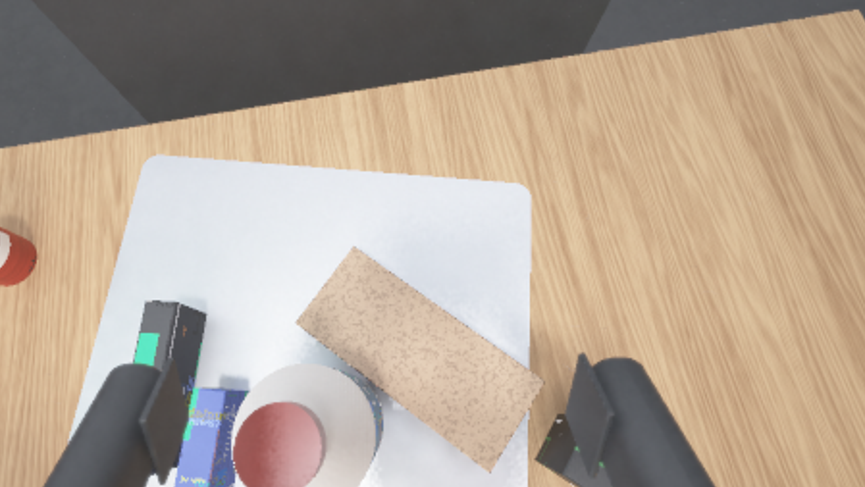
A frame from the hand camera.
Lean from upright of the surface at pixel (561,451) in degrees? 0°
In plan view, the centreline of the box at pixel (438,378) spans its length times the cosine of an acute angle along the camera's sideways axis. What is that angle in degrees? 35°
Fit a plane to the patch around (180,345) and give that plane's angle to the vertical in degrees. 0°
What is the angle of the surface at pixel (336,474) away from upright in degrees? 29°
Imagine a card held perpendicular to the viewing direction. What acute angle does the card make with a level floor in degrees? 15°
